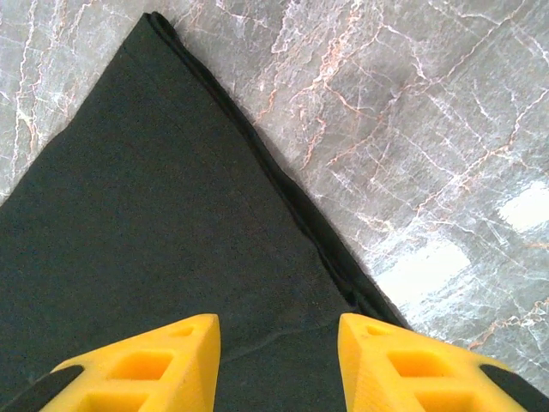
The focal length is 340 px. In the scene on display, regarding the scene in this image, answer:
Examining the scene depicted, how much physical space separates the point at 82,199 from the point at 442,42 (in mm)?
186

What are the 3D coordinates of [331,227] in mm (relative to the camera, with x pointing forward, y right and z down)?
(152, 24, 11)

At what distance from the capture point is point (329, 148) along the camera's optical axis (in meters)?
0.142

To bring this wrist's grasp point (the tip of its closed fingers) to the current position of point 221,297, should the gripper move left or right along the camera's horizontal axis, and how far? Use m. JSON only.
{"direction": "left", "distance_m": 0.030}

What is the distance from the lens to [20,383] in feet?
0.804

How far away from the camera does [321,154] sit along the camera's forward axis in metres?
0.144

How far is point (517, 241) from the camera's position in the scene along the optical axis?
13.5cm

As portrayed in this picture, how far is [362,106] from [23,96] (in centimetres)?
17.0

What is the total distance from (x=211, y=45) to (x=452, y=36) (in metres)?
0.094

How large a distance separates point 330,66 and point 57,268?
0.635 feet

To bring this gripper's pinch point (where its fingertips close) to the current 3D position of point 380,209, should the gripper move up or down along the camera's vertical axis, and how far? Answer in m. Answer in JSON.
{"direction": "up", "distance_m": 0.033}

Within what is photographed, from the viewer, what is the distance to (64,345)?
222 mm

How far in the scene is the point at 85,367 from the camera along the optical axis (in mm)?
63

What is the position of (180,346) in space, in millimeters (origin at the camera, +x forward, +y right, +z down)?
(72, -21, 31)

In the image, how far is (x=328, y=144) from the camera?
14.2 centimetres

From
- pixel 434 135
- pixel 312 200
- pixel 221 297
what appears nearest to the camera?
pixel 434 135

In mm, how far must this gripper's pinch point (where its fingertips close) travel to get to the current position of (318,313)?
79

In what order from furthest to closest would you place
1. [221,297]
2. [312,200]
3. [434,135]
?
[221,297] > [312,200] > [434,135]

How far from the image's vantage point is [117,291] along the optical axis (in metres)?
0.196

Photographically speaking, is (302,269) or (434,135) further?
(302,269)

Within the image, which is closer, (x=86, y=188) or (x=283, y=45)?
(x=283, y=45)

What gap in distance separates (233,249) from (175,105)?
7.4cm

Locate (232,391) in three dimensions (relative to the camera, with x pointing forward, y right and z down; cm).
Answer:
(19.7, -2.7, 11.2)

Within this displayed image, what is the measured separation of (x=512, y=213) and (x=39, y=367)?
0.303 meters

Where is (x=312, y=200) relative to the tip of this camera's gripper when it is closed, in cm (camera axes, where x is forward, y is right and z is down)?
(5.8, 1.5, -3.6)

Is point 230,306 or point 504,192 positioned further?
point 230,306

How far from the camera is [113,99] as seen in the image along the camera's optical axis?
0.159 metres
